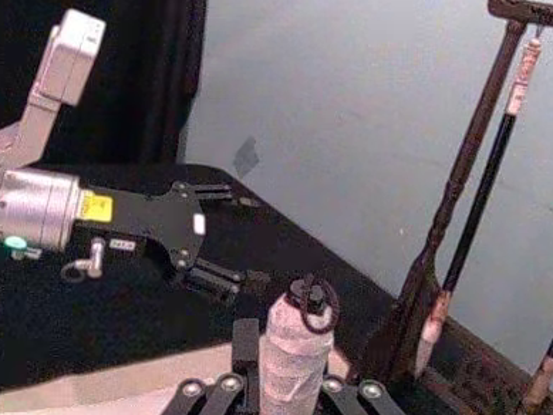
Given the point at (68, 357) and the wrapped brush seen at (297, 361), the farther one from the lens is the point at (68, 357).
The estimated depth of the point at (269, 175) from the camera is 89.3 centimetres.
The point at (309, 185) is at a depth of 81.7 centimetres.
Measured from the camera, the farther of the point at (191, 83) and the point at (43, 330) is the point at (191, 83).
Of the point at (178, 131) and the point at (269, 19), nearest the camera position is the point at (269, 19).
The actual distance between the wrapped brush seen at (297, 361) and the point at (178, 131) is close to 101.4 centimetres.
